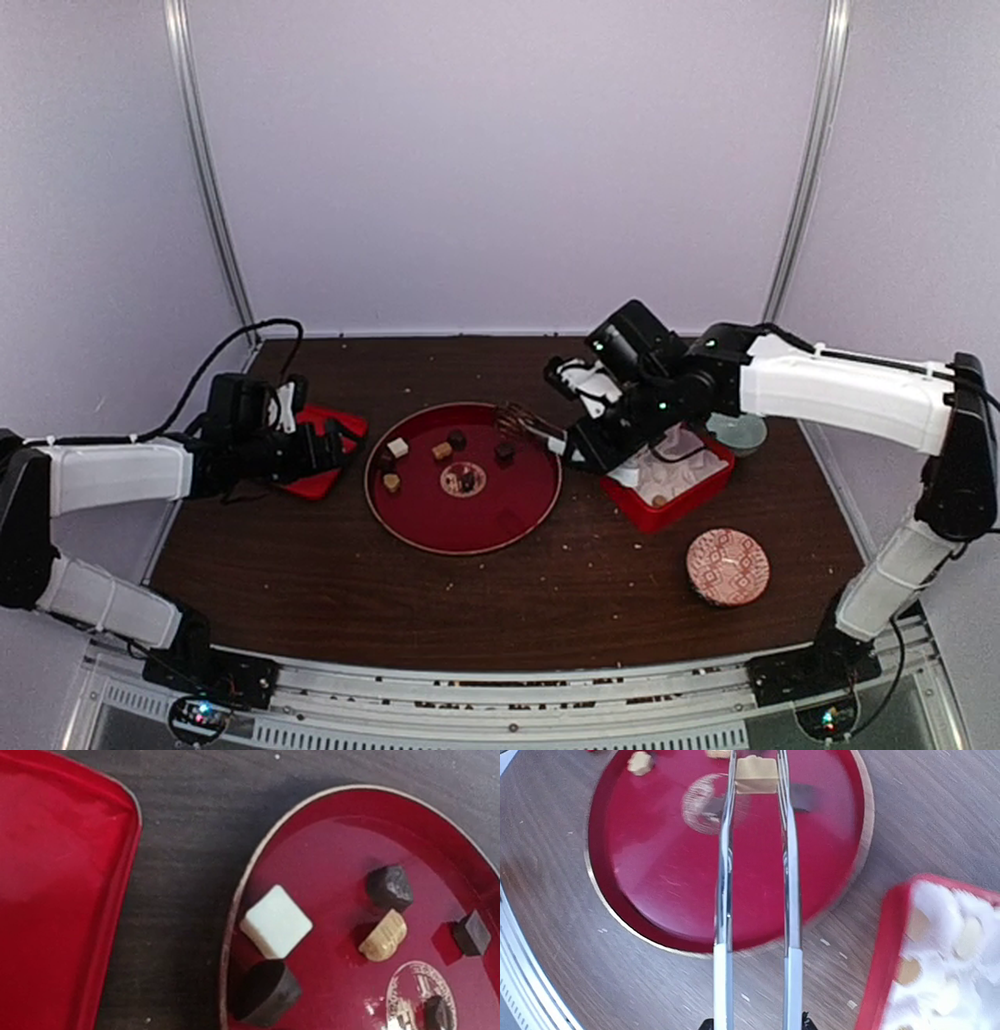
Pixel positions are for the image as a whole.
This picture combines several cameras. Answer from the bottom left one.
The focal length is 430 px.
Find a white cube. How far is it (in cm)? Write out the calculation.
Location: (276, 921)
Opposite edges: (254, 903), (295, 945)
Size in the image = sqrt((295 - 254)^2 + (945 - 903)^2) = 59 px
Real size ≈ 2.8 cm
Depth = focal length * real size / size in the image = 430 * 2.8 / 59 = 20.4 cm
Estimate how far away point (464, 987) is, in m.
0.300
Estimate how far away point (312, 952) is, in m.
0.230
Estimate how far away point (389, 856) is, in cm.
29.2
